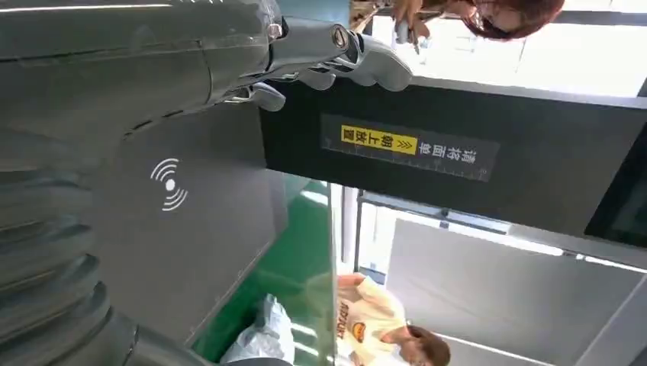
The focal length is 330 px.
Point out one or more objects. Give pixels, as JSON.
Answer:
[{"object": "black column", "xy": [458, 160]}]

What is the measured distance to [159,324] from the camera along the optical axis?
1.048ft
